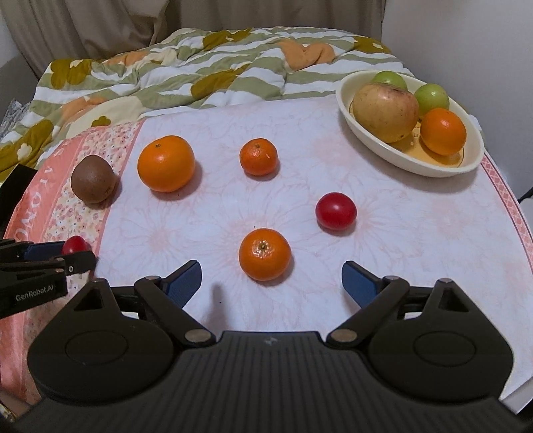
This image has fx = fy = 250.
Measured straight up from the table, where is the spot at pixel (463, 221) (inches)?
0.0 inches

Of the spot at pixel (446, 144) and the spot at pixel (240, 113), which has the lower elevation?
The spot at pixel (240, 113)

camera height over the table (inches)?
7.1 inches

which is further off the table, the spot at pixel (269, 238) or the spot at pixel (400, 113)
The spot at pixel (400, 113)

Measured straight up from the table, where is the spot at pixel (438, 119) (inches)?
1.8 inches

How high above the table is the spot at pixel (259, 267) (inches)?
0.9 inches

